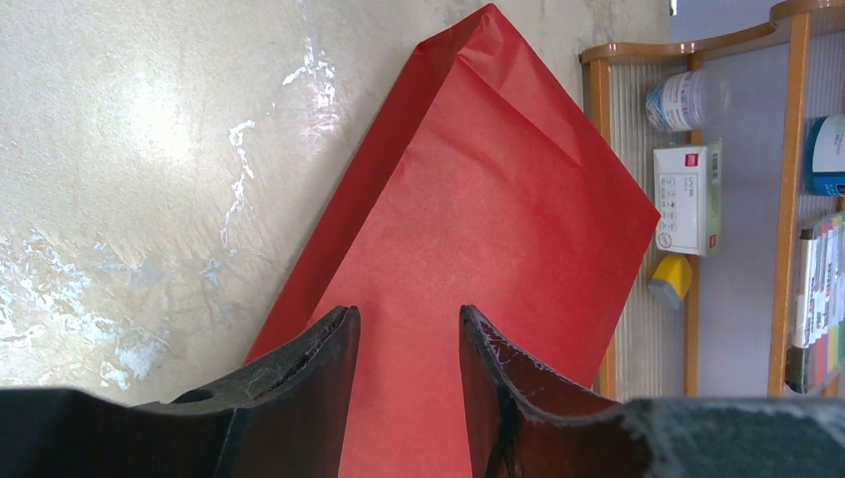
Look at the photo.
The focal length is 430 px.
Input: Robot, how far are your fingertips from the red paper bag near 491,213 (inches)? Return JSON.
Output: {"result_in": 4.8}
